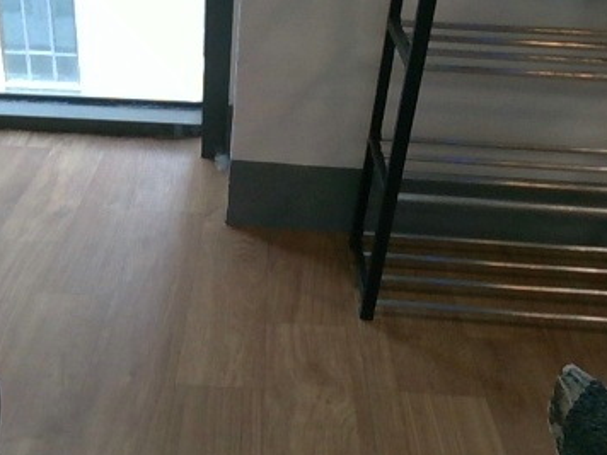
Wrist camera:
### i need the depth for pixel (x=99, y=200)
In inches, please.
45.9 inches or so.

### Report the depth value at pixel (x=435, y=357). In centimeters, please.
Estimated at 87.8 centimeters.

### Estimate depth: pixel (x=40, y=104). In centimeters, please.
The depth is 147.1 centimeters.

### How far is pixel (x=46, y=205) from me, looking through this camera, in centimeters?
113.2 centimeters.

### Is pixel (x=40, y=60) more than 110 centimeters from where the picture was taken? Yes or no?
Yes

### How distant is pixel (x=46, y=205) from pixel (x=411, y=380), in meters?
Straight line: 0.680 meters.

